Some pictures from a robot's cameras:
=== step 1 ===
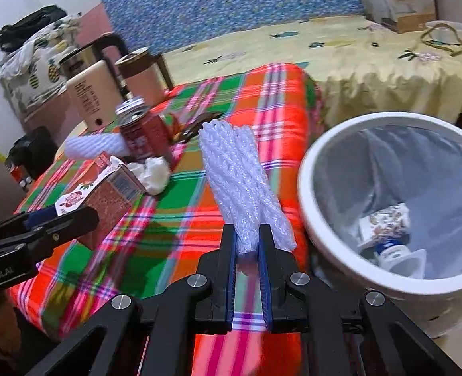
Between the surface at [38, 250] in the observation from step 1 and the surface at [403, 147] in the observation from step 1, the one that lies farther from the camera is the surface at [403, 147] in the observation from step 1.
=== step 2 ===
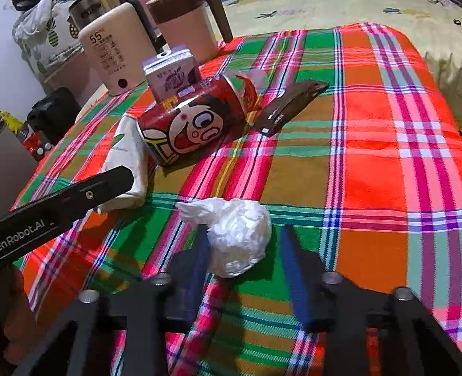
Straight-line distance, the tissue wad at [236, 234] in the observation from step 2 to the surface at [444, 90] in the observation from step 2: fifty-five centimetres.
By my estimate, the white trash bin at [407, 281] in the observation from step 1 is thirteen centimetres from the camera.
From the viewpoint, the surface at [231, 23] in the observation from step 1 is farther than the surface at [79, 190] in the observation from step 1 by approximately one hundred ten centimetres.
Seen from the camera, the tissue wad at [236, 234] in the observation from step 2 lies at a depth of eleven centimetres.
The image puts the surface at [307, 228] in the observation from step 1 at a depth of twenty centimetres.
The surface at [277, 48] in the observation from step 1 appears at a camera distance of ninety-one centimetres.
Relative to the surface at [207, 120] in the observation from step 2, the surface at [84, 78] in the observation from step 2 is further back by seventy-seven centimetres.
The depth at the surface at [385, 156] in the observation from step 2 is fourteen centimetres.
